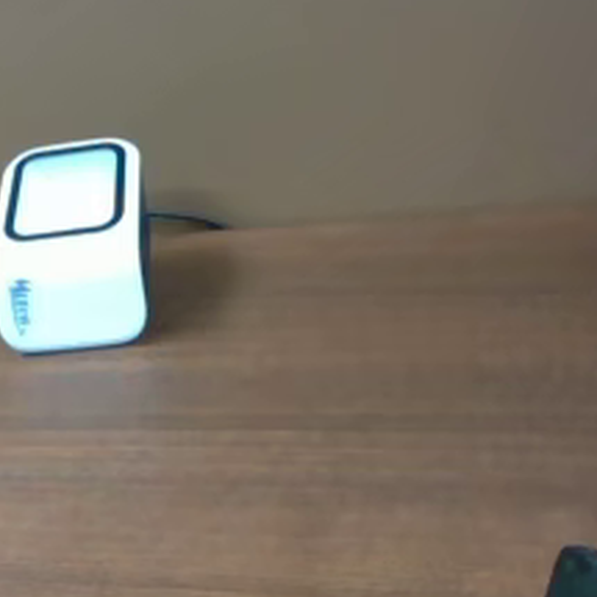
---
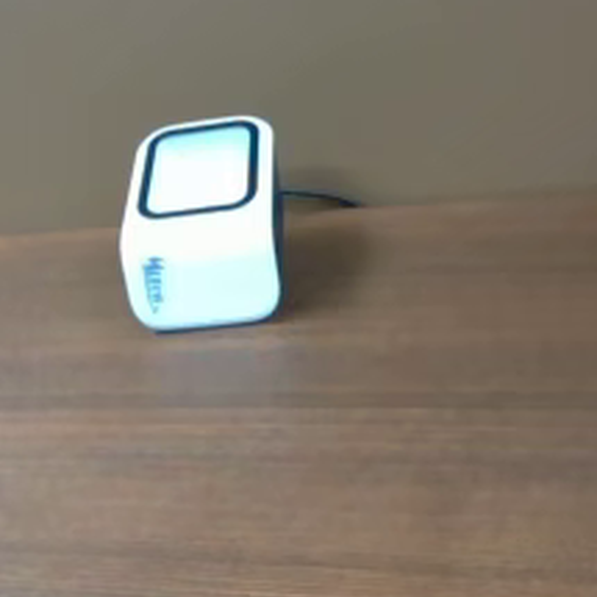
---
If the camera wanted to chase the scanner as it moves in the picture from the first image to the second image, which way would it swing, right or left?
right

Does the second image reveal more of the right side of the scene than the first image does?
no

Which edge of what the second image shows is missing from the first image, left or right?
left

